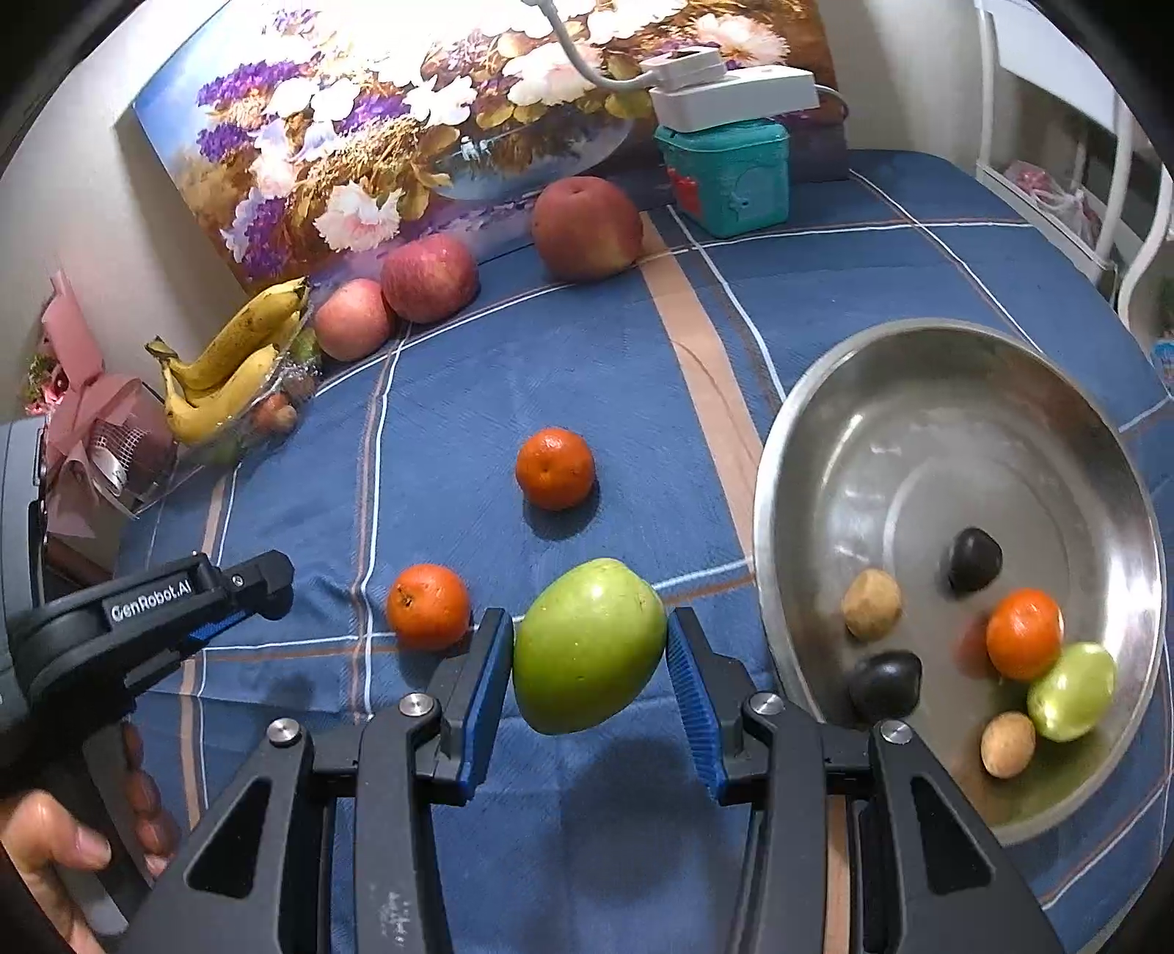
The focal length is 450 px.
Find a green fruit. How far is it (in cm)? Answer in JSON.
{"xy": [588, 643], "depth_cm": 10.6}
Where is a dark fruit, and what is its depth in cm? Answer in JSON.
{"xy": [886, 680], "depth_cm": 12.3}
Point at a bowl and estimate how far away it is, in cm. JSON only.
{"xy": [927, 428], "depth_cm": 17.3}
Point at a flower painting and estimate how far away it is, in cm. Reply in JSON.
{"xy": [291, 177], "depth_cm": 24.7}
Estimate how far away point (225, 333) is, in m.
0.279
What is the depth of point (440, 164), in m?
0.274
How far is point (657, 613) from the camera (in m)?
0.114
